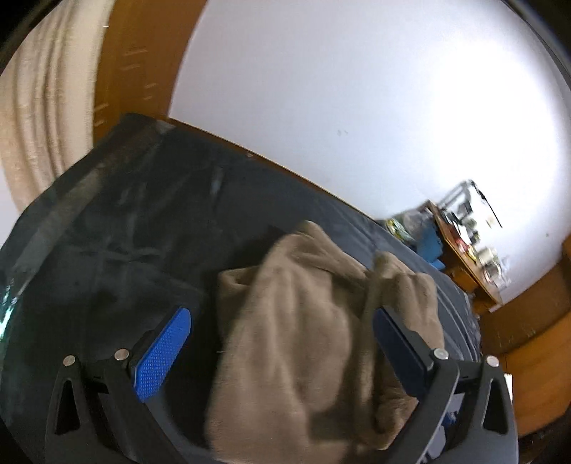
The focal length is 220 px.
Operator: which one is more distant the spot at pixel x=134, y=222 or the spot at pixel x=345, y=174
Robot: The spot at pixel x=345, y=174.
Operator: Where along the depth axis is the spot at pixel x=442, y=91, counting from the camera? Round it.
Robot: Approximately 87 cm.
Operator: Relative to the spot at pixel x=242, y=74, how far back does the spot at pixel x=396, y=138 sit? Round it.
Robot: Approximately 20 cm.
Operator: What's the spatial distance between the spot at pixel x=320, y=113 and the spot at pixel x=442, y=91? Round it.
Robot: Approximately 86 cm.
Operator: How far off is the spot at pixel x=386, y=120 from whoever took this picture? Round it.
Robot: Approximately 114 cm.
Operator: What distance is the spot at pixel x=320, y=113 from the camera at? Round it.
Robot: Approximately 118 cm.
